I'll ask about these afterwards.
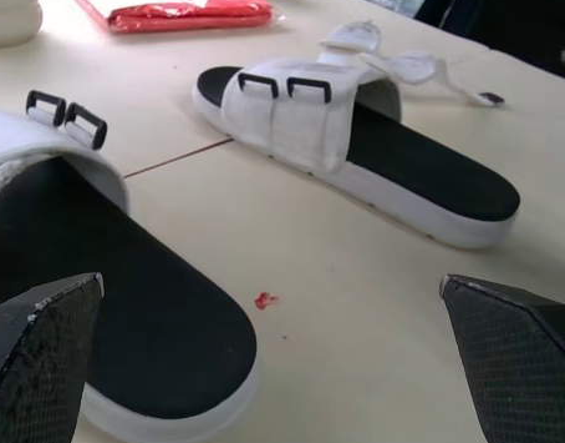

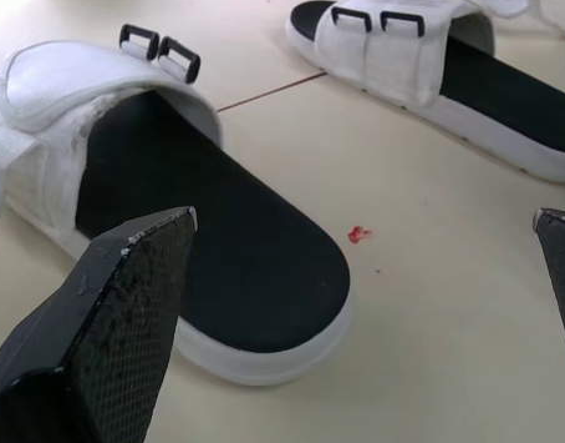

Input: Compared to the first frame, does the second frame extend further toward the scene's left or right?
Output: Left
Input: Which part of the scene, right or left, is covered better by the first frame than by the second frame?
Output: Right
